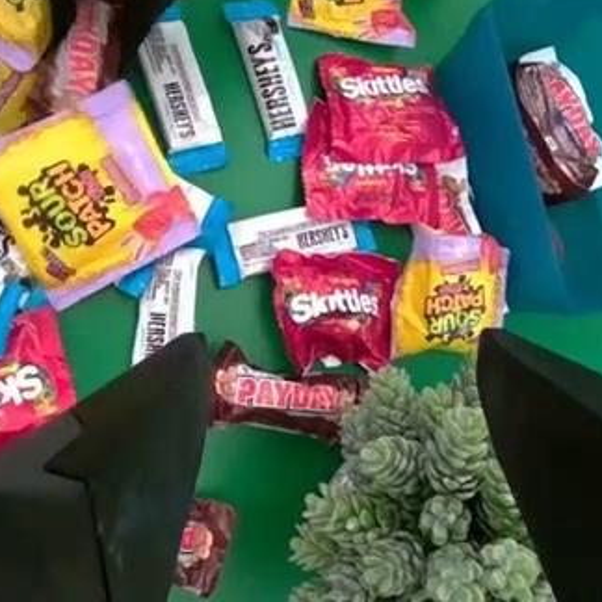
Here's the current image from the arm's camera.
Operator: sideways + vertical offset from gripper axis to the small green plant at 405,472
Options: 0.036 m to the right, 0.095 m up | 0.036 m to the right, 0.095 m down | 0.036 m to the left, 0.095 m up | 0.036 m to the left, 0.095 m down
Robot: 0.036 m to the right, 0.095 m down
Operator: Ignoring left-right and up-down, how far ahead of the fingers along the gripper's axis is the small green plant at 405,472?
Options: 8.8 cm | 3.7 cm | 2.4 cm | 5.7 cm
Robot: 8.8 cm
